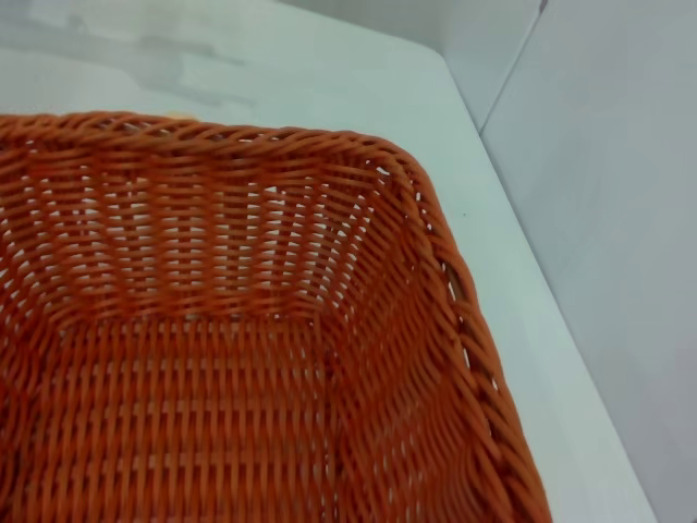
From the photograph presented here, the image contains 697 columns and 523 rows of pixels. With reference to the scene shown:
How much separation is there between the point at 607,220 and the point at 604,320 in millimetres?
60

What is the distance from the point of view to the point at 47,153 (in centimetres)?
25.9

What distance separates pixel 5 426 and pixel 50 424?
18 millimetres

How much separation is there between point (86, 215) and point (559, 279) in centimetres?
30.0

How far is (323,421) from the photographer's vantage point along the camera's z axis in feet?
1.008

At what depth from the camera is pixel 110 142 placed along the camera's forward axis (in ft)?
0.851

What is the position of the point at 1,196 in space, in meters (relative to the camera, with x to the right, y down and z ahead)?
(-0.138, -0.026, 0.260)

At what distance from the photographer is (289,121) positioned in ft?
1.685

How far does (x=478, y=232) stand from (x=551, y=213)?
5.3 cm

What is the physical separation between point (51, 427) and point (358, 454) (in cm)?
12.7

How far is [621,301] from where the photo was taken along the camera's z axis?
1.248 ft

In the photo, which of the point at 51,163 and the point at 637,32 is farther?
the point at 637,32

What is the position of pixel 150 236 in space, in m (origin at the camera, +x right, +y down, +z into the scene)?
(-0.091, -0.012, 0.294)

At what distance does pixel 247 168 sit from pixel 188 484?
0.431ft

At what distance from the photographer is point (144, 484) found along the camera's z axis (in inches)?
10.40

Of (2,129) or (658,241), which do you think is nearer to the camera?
(2,129)

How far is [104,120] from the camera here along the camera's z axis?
10.42 inches

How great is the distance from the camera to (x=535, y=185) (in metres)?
0.485

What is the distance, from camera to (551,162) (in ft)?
1.533

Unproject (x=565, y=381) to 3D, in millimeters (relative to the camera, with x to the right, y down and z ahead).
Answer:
(124, 71, 394)
